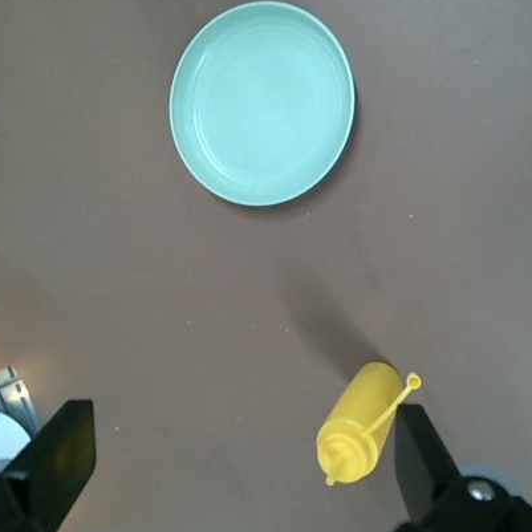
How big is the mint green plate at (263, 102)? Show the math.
Physical size ≈ 19.9 cm
Opposite edges: (262, 1), (262, 206)
Apparent size = 206 - 1 = 205 px
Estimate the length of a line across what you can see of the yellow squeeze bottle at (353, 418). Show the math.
Physical size ≈ 4.7 cm
Opposite edges: (333, 407), (386, 437)
Apparent size = sqrt((386 - 333)^2 + (437 - 407)^2) = 61 px
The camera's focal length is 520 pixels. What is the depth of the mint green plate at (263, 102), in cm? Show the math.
Depth = focal length * physical size / apparent size = 520 * 19.9 / 205 = 50.5 cm
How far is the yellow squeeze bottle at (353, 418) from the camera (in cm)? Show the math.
Depth = focal length * physical size / apparent size = 520 * 4.7 / 61 = 40.1 cm
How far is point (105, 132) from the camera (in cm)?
60.5
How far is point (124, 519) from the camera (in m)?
0.65
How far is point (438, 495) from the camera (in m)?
0.11
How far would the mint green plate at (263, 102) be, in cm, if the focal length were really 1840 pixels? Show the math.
Depth = focal length * physical size / apparent size = 1840 * 19.9 / 205 = 178.6 cm
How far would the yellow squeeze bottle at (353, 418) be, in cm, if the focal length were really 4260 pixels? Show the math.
Depth = focal length * physical size / apparent size = 4260 * 4.7 / 61 = 328.2 cm
